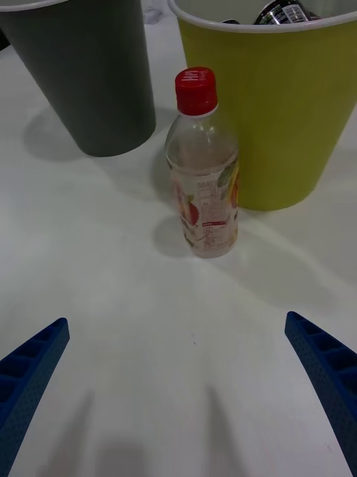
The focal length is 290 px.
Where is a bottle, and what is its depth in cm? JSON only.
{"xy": [202, 159], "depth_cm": 24.4}
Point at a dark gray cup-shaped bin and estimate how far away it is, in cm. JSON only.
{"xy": [96, 68], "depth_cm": 38.0}
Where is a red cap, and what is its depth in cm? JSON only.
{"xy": [193, 92], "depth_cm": 21.0}
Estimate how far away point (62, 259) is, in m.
0.395
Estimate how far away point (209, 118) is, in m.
0.231
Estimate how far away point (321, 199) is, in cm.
38.9
